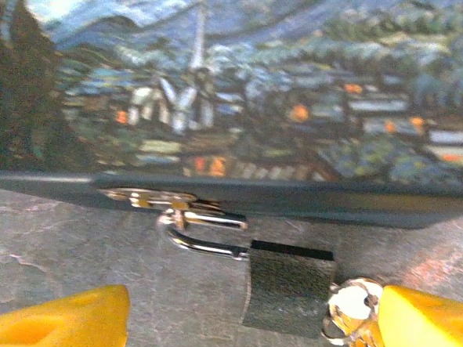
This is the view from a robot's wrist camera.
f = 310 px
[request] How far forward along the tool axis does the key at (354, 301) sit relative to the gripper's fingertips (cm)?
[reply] Roughly 1.3cm.
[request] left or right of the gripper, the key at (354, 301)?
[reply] Right, as far as I can tell.
